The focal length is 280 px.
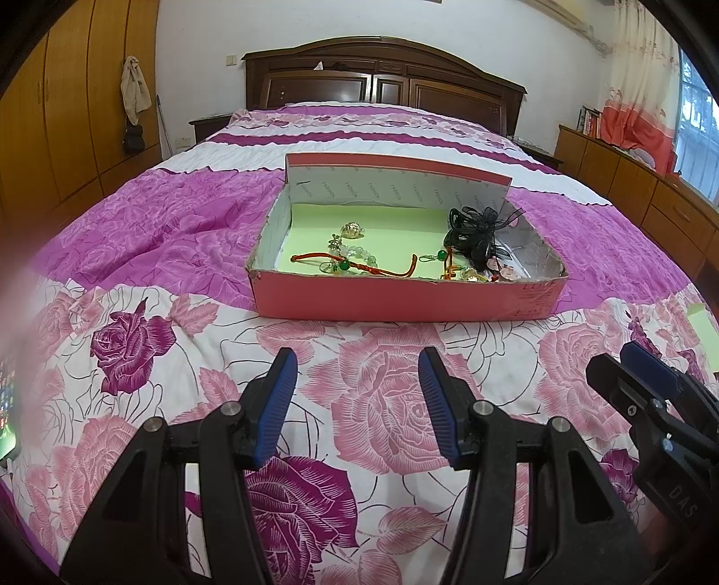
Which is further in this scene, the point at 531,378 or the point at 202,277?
the point at 202,277

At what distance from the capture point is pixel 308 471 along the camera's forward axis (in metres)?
0.124

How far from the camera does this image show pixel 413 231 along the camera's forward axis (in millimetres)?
321

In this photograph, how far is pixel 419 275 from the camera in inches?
10.21

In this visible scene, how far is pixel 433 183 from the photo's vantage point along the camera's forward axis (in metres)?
0.298

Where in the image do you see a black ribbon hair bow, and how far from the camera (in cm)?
(479, 236), 26.4 cm

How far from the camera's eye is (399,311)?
0.204m

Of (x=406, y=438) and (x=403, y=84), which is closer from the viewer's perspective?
(x=406, y=438)

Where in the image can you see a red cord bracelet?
(360, 266)

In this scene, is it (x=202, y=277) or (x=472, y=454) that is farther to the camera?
(x=202, y=277)

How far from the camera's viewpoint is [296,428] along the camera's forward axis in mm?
144

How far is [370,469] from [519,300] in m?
0.172

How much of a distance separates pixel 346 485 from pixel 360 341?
104 millimetres

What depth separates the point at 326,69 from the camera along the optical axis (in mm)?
1430

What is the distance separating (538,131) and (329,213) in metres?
2.351

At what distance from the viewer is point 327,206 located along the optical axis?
31.5 centimetres

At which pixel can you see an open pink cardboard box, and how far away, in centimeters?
[405,304], 19.8 centimeters

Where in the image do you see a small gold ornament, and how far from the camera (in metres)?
(352, 231), 0.298 metres

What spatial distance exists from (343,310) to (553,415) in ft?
0.591

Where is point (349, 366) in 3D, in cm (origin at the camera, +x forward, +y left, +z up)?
(18.3, 0.4, -5.4)

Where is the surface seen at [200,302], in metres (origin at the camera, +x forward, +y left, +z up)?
(0.210, 0.133, -0.013)
